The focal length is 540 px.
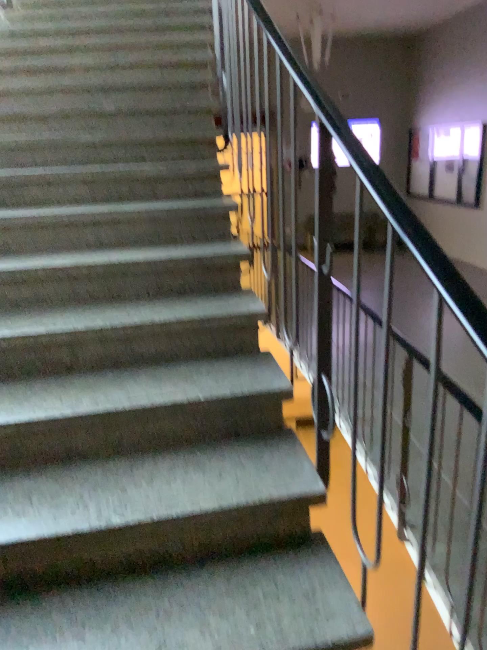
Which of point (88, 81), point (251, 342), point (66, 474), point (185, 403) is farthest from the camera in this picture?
point (88, 81)

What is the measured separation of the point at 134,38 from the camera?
3973mm

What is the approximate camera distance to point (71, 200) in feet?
8.14

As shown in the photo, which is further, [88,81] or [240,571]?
[88,81]

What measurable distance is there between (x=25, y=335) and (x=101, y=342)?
24 cm

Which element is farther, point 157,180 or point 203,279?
point 157,180

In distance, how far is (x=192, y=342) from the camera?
185cm

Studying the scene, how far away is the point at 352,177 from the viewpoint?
114 cm

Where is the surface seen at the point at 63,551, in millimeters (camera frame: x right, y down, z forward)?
(-424, 551, 1271)

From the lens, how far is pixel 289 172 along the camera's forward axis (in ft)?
5.04

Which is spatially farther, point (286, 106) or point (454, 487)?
point (454, 487)

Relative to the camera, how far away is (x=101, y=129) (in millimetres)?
2900

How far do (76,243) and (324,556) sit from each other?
1589mm

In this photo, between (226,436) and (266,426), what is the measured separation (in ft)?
0.43

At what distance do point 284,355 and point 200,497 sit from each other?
55cm

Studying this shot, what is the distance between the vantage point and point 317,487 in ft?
4.72

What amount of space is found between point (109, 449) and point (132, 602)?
45cm

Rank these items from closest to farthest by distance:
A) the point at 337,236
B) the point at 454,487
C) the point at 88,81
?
the point at 337,236 → the point at 454,487 → the point at 88,81

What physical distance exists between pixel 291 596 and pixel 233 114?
164cm

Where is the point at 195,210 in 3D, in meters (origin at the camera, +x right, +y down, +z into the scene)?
(-0.22, -0.50, 2.53)

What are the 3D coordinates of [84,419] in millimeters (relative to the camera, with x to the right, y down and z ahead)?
(-460, 293, 1557)

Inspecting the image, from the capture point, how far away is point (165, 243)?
2369mm

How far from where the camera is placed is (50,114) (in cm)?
300
